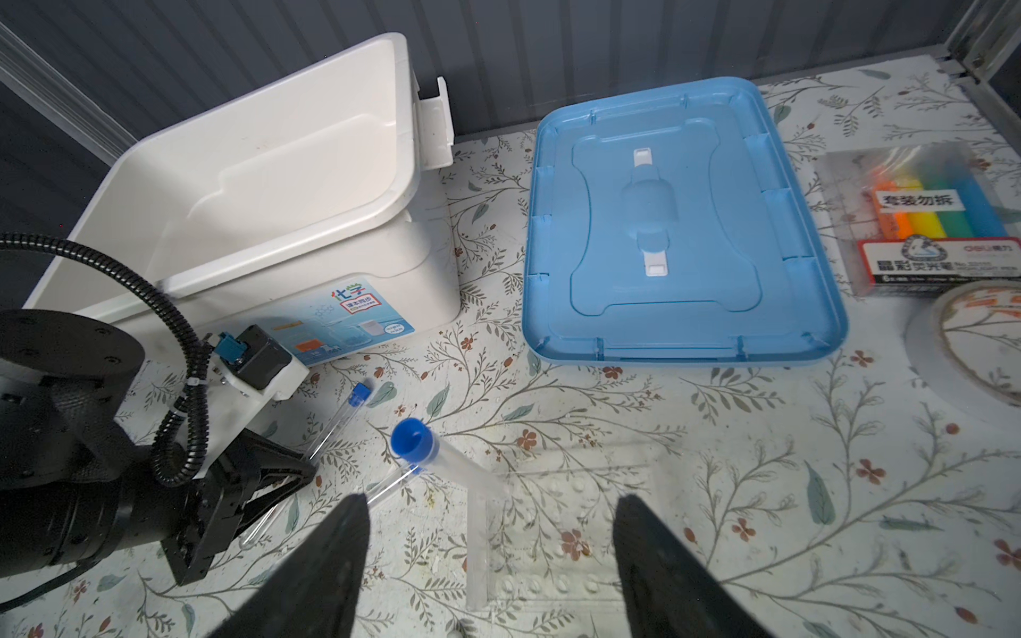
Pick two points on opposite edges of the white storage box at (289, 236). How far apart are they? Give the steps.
Real span: about 26.7 cm
Endpoints: (231, 102), (342, 355)
Apparent span = sqrt((342 - 231)^2 + (355 - 102)^2) = 276 px
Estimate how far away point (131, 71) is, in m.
0.535
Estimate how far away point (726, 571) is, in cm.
22.5
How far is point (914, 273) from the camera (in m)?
0.261
